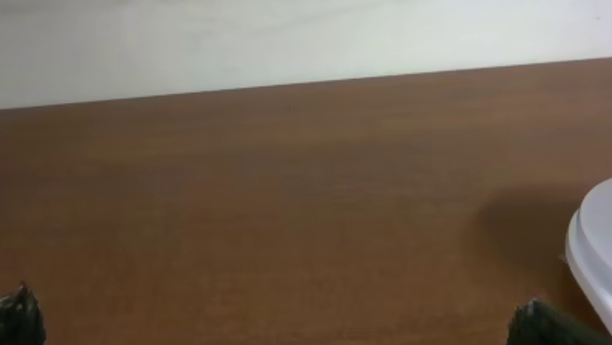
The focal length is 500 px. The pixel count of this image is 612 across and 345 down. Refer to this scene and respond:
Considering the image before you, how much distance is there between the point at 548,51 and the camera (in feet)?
2.052

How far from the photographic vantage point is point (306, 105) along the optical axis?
22.33 inches

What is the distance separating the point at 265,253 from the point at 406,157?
0.171m

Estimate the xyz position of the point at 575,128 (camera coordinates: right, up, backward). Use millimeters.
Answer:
(260, 43, -490)

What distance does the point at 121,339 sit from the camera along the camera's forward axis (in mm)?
305

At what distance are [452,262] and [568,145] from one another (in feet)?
0.669

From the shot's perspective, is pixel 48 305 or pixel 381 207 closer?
pixel 48 305

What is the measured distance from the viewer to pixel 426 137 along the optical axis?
0.491 m

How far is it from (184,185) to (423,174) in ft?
0.687

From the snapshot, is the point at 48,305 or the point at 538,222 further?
the point at 538,222

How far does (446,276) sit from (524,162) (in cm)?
16.7

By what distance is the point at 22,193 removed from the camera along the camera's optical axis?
0.446 metres

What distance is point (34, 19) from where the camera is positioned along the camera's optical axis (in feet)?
1.825

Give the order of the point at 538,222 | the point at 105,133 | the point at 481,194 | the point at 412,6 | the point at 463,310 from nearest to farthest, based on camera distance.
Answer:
the point at 463,310, the point at 538,222, the point at 481,194, the point at 105,133, the point at 412,6

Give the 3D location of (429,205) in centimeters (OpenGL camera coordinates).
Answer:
(9.7, -2.6, -40.1)

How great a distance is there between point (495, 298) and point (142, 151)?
1.142 ft

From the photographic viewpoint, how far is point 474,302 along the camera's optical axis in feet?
1.038

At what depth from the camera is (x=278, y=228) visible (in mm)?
386

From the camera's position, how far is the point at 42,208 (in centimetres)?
42.3

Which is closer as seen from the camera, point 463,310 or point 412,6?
point 463,310

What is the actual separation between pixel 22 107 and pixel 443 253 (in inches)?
21.11

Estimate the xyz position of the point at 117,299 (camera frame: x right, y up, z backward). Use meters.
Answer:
(-0.125, -0.084, -0.332)

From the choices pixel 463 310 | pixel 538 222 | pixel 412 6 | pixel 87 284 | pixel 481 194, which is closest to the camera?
pixel 463 310
